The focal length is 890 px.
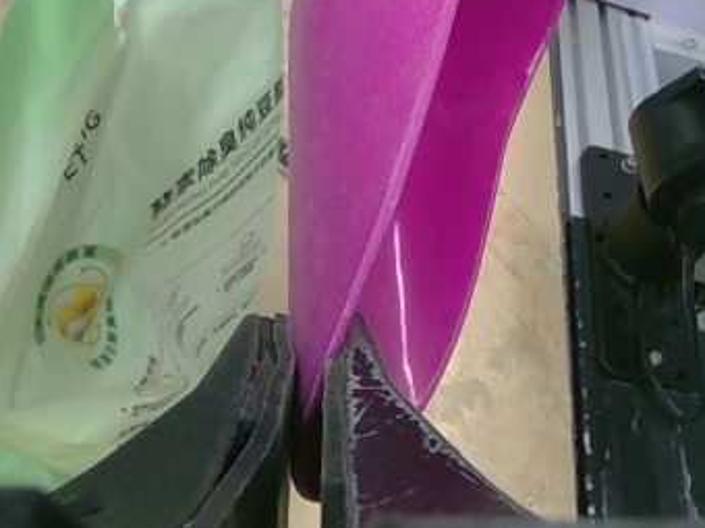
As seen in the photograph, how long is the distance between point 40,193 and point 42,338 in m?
0.070

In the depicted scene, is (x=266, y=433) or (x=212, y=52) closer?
(x=266, y=433)

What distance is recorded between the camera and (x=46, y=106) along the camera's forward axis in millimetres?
237

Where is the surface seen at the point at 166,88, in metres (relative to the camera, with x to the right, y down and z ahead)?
(-0.068, -0.064, 0.320)

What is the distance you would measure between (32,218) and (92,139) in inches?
2.41

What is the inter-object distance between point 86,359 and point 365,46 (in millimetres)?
207

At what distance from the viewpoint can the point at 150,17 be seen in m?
0.309

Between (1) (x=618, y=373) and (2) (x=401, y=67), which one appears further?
(1) (x=618, y=373)

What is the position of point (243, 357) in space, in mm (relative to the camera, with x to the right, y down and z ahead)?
(-14, 12, 119)

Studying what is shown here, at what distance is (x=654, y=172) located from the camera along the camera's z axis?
534 mm

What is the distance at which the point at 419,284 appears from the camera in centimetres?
18.0

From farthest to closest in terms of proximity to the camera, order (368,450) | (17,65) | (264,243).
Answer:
(264,243) → (17,65) → (368,450)

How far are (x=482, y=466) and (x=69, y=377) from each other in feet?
0.940

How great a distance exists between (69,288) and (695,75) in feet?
1.315

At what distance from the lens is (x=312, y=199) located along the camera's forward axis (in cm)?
13.7

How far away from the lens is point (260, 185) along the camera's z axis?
15.29 inches

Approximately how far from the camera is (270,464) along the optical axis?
0.292ft

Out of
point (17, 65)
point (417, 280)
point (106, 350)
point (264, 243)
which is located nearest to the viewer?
point (417, 280)

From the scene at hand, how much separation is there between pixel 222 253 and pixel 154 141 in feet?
0.279

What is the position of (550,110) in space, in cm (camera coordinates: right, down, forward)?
(16.1, -12.5, 71.5)

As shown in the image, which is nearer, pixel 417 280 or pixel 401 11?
pixel 401 11

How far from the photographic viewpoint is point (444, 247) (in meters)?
0.185

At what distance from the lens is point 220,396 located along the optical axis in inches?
4.11
